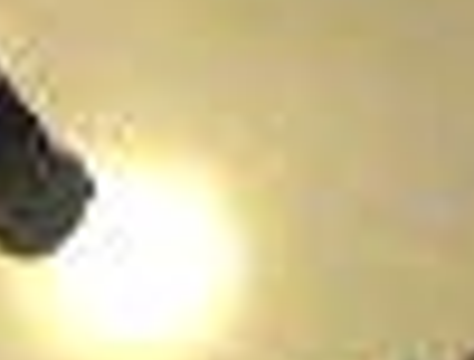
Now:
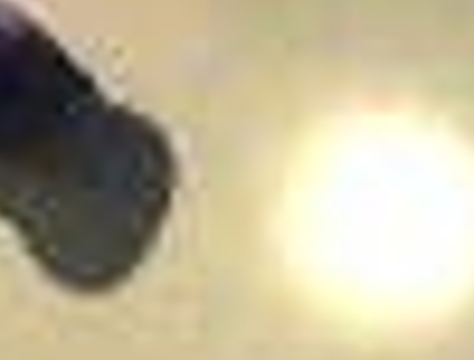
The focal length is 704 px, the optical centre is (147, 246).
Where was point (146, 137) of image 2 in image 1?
[78, 168]
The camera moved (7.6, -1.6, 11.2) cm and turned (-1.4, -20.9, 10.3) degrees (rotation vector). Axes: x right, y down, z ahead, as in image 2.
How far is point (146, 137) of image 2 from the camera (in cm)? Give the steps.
In image 1: (78, 168)
Lens distortion: small
With the camera's turn undone = (78, 168) rotated by (1.4, 20.9, -10.3) degrees = (323, 138)
Parallax in x = 323 - 146 = 177 px
Pixels from centre = 323 - 147 = 176 px
Depth = (focal length · move right - pixels from centre · move ahead) / parallax = (704 · 7.6 - 176 · 11.2) / 177 = (5350.4 - 1971.2) / 177 = 3379.2 / 177 = 19.1 cm
